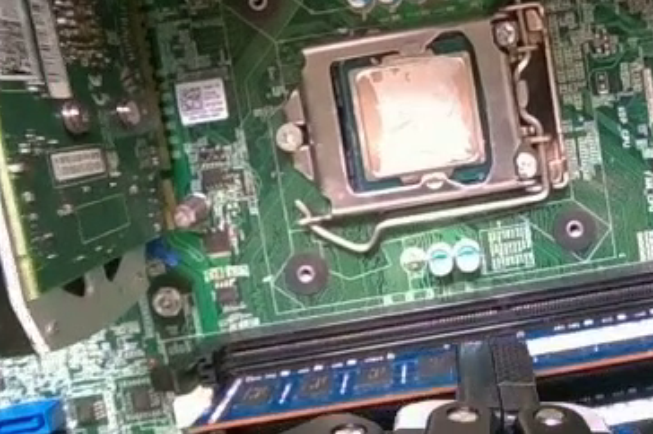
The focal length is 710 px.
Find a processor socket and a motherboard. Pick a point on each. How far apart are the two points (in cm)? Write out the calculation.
Processor socket: at (429, 117), depth ≈ 18.8 cm
Motherboard: at (343, 4), depth ≈ 19.0 cm
Difference across the image ≈ 3.8 cm
Depth difference = 19.0 - 18.8 = 0.2 cm
Total distance = √(difference across the image² + depth difference²) = √(3.8² + 0.2²) = 3.8 cm
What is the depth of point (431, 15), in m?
0.189
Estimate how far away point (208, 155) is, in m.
0.193
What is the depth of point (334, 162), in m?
0.189
